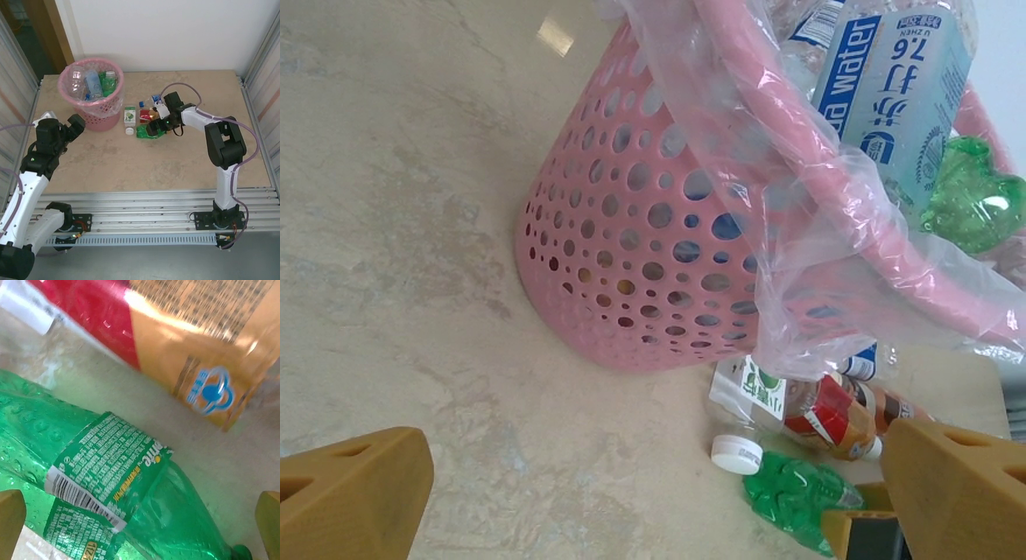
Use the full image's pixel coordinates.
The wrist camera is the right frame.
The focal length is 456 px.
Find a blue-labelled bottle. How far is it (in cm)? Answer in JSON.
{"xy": [885, 83], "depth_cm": 19.6}
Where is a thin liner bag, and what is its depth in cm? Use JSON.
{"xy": [746, 151], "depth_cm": 14.7}
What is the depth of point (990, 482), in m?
0.065
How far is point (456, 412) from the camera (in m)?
0.286
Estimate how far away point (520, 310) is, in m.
0.336
